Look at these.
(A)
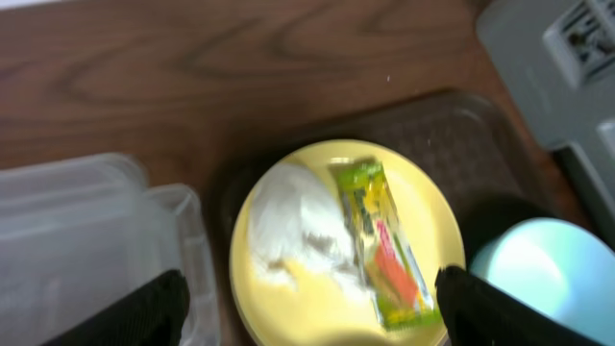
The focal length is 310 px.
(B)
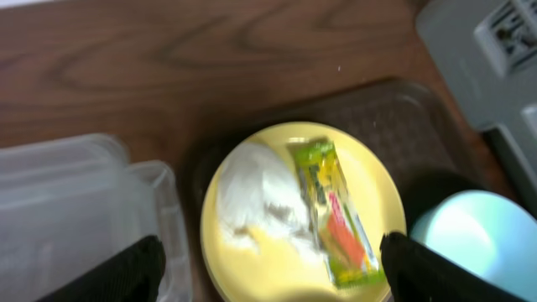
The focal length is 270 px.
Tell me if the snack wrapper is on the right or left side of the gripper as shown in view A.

right

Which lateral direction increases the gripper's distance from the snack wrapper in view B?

left

